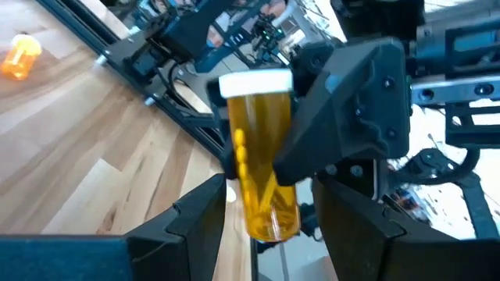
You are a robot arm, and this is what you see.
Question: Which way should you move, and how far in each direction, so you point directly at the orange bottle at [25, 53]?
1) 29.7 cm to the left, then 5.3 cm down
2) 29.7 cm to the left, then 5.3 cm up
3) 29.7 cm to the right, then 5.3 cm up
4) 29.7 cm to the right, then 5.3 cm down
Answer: 2)

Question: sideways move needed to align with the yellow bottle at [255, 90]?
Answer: 0.9 cm to the left.

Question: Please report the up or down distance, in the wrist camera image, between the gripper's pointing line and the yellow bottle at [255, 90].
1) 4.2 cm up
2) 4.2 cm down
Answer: 1)

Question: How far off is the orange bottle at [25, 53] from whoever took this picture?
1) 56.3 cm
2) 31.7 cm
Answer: 2)

